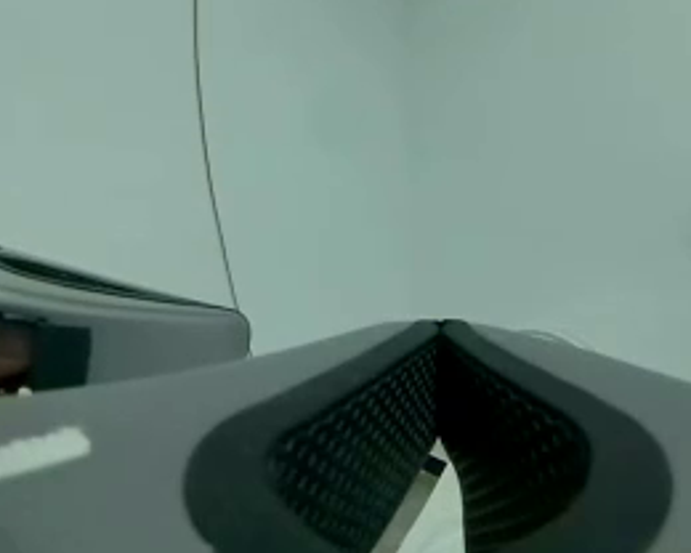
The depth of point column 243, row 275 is 111.5 cm.
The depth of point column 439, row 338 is 11.0 cm.
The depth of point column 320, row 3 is 109.3 cm.
